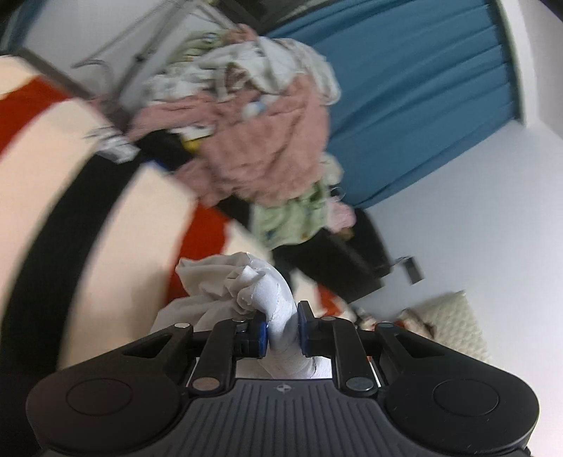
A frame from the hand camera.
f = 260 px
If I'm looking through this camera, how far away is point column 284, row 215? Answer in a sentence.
Measured from the camera, point column 284, row 215 is 1.23 m away.

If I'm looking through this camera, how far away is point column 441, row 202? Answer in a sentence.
Measured from the camera, point column 441, row 202 is 1.63 m away.

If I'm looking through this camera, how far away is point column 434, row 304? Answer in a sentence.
Measured from the camera, point column 434, row 304 is 1.33 m away.

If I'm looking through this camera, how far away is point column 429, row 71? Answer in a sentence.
Measured from the camera, point column 429, row 71 is 1.20 m away.

